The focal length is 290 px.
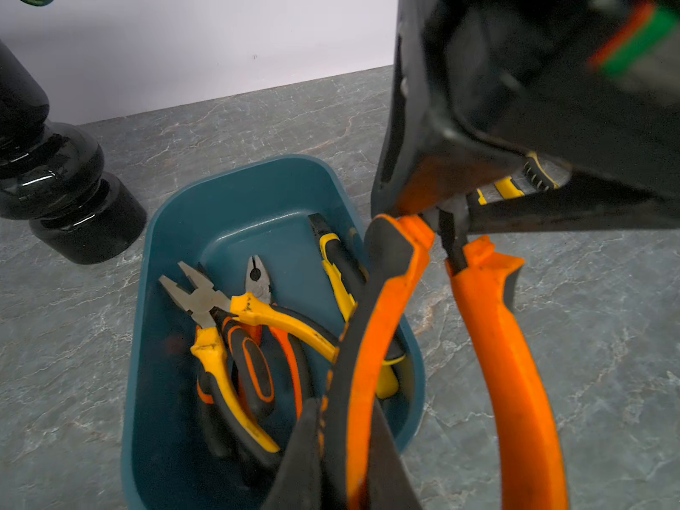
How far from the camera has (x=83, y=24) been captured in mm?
414

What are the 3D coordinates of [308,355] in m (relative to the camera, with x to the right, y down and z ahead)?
(-0.025, 0.074, 0.227)

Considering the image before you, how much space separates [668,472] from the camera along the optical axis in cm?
17.7

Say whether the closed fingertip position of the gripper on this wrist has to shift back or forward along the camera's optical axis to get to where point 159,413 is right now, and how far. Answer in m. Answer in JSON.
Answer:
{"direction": "forward", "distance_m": 0.076}

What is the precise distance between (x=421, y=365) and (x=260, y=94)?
0.487 meters

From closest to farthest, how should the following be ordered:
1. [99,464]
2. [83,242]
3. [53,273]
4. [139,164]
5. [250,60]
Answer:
[99,464] < [83,242] < [53,273] < [139,164] < [250,60]

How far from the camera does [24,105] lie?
8.57 inches

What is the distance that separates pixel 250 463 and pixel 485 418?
0.156 meters

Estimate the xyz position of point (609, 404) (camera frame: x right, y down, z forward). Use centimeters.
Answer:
(17.9, 9.3, 19.7)

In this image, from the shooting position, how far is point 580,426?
19.2 cm

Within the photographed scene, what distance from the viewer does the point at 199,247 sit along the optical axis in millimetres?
286

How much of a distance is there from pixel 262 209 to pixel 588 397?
30.2 centimetres

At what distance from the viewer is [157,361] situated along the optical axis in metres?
0.186

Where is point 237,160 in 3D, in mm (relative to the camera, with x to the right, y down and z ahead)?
(-141, -121, 387)

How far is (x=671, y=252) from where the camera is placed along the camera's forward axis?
0.255m

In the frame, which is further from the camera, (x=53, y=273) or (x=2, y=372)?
(x=53, y=273)

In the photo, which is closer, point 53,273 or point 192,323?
point 192,323

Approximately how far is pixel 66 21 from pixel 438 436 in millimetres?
680

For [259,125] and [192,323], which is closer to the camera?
[192,323]

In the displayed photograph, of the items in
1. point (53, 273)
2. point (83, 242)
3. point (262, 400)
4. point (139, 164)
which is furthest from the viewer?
point (139, 164)

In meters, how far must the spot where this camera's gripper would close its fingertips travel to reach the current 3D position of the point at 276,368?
0.137

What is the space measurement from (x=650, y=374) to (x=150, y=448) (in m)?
0.324

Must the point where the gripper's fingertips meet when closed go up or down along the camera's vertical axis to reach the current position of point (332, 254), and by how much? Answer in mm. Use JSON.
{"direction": "up", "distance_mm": 50}

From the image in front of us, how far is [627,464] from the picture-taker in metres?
0.180

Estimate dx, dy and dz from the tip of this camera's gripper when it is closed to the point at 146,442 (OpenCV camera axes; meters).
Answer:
(-0.104, 0.048, 0.061)

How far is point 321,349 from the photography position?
0.210 meters

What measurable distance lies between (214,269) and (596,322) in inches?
12.95
